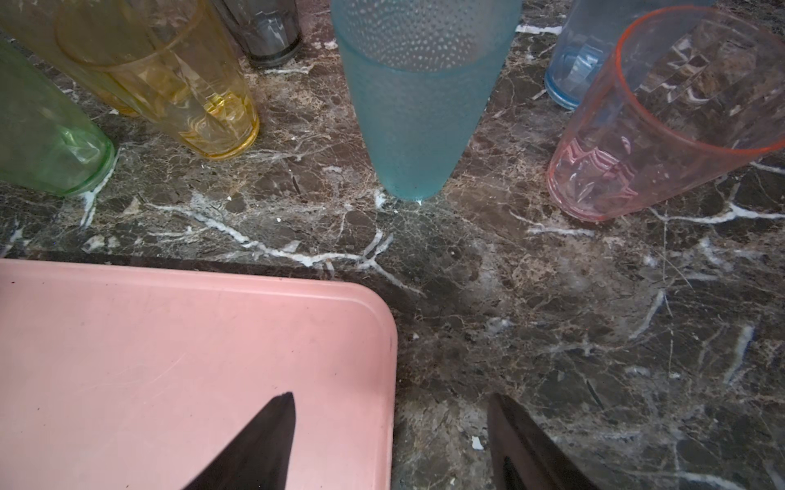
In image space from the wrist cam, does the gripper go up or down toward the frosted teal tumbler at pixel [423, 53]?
Up.
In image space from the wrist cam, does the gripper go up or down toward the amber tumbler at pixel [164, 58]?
Up.
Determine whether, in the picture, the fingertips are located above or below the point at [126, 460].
Above.
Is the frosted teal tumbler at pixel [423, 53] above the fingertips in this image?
Yes.
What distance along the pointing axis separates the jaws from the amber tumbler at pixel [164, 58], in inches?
4.7 inches.
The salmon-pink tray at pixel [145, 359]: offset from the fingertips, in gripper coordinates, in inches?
Left by 6.4 inches; down by 2.2 inches; forward by 3.0 inches.
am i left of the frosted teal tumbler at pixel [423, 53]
Yes.
